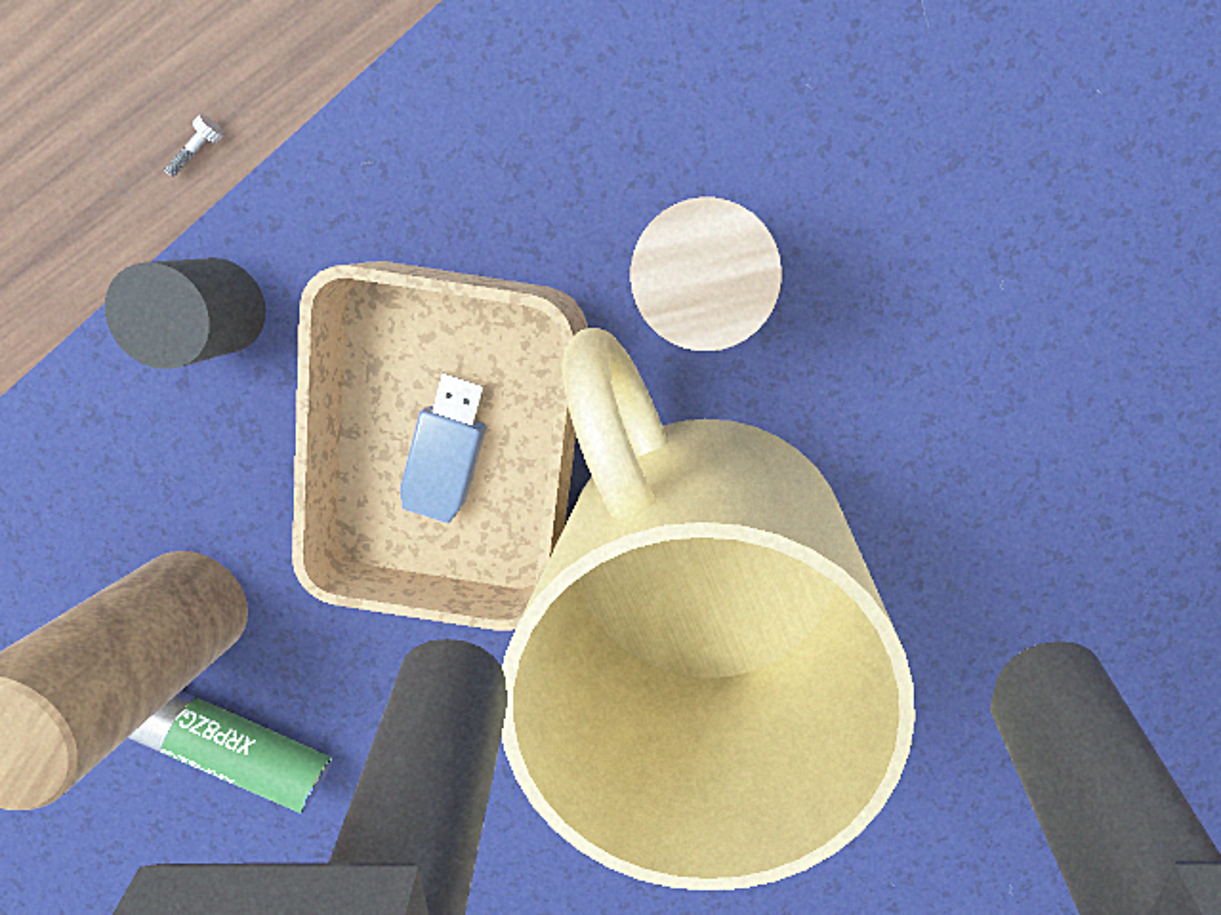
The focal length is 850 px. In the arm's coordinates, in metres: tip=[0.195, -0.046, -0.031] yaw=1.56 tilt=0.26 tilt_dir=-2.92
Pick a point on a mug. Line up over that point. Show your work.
Mug: pixel (701, 650)
Going straight down, the gripper lands at: (739, 536)
Error right in the image ≈ -0.006 m
Error up in the image ≈ -0.069 m
Image right, in the arm's axes = (cos(yaw), sin(yaw)) = (cos(1.56), sin(1.56)) = (0.011, 1.000)
Image up, in the arm's axes = (-sin(yaw), cos(yaw)) = (-1.000, 0.011)
Move = error right * image right + error up * image up = -0.006 * (0.011, 1.000) + (-0.069) * (-1.000, 0.011) = (0.069, -0.007) m
Goal = tip + move = (0.195, -0.046) + (0.069, -0.007) = (0.264, -0.053) m
Length of the move = sqrt(0.069^2 + (-0.007)^2) = 0.069 m
Lined up to begin with (within 0.02 m)? 0.069 >= 0.02, so no
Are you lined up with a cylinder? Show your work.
Cylinder: pixel (706, 273)
Going straight down, the gripper lands at: (739, 536)
Error right in the image ≈ -0.008 m
Error up in the image ≈ 0.047 m
Image right, in the arm's axes = (cos(yaw), sin(yaw)) = (cos(1.56), sin(1.56)) = (0.011, 1.000)
Image up, in the arm's axes = (-sin(yaw), cos(yaw)) = (-1.000, 0.011)
Move = error right * image right + error up * image up = -0.008 * (0.011, 1.000) + 0.047 * (-1.000, 0.011) = (-0.047, -0.007) m
Goal = tip + move = (0.195, -0.046) + (-0.047, -0.007) = (0.148, -0.053) m
Length of the move = sqrt((-0.047)^2 + (-0.007)^2) = 0.048 m
Lined up (within 0.02 m)? 0.048 >= 0.02, so no
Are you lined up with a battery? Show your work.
Battery: pixel (235, 750)
Going straight down, the gripper lands at: (739, 536)
Error right in the image ≈ -0.150 m
Error up in the image ≈ -0.103 m
Image right, in the arm's axes = (cos(yaw), sin(yaw)) = (cos(1.56), sin(1.56)) = (0.011, 1.000)
Image up, in the arm's axes = (-sin(yaw), cos(yaw)) = (-1.000, 0.011)
Move = error right * image right + error up * image up = -0.150 * (0.011, 1.000) + (-0.103) * (-1.000, 0.011) = (0.101, -0.151) m
Goal = tip + move = (0.195, -0.046) + (0.101, -0.151) = (0.296, -0.197) m
Length of the move = sqrt(0.101^2 + (-0.151)^2) = 0.182 m
Lined up (within 0.02 m)? 0.182 >= 0.02, so no
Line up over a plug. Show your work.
Plug: pixel (445, 450)
Going straight down, the gripper lands at: (739, 536)
Error right in the image ≈ -0.080 m
Error up in the image ≈ -0.006 m, ignoring height (the point only appears above the landing spot because of the viewpoint)
Image right, in the arm's axes = (cos(yaw), sin(yaw)) = (cos(1.56), sin(1.56)) = (0.011, 1.000)
Image up, in the arm's axes = (-sin(yaw), cos(yaw)) = (-1.000, 0.011)
Move = error right * image right + error up * image up = -0.080 * (0.011, 1.000) + (-0.006) * (-1.000, 0.011) = (0.005, -0.080) m
Goal = tip + move = (0.195, -0.046) + (0.005, -0.080) = (0.200, -0.126) m
Length of the move = sqrt(0.005^2 + (-0.080)^2) = 0.080 m
Lined up to begin with (within 0.02 m)? 0.080 >= 0.02, so no
